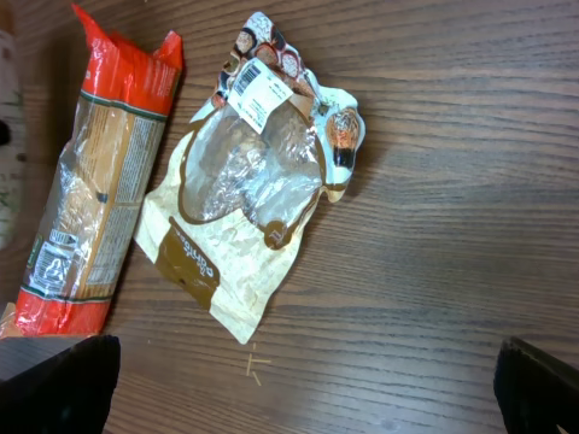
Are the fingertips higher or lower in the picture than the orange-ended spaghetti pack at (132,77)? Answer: lower
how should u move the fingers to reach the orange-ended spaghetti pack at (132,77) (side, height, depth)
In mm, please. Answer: 134 to the left / 43 up / 244 forward
